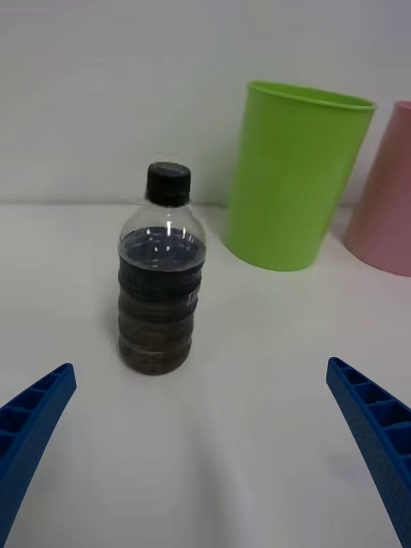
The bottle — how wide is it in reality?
6.4 cm
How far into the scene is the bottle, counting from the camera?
24.4 cm
